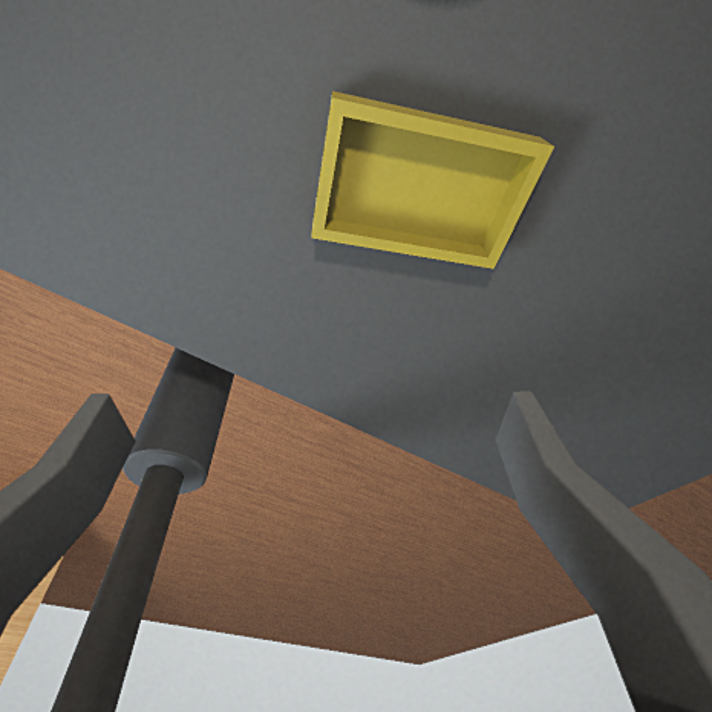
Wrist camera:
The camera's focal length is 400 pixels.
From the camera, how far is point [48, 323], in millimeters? I'd say 1391 millimeters.
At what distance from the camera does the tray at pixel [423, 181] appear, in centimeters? About 25.2 centimeters from the camera.
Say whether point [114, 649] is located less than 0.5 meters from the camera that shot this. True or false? True.
